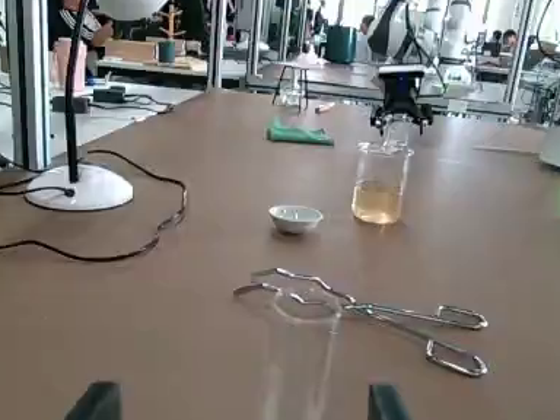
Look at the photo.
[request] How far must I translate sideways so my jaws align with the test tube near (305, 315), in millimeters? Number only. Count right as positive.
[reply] 16
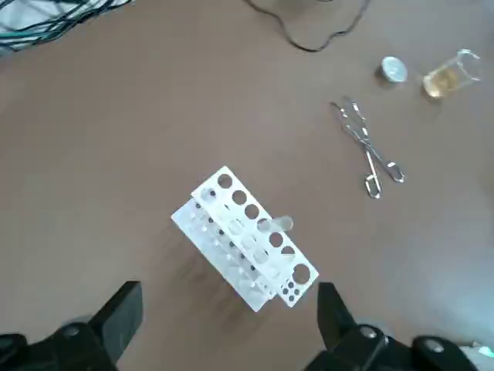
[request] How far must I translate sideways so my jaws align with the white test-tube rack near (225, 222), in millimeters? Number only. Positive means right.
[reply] -29
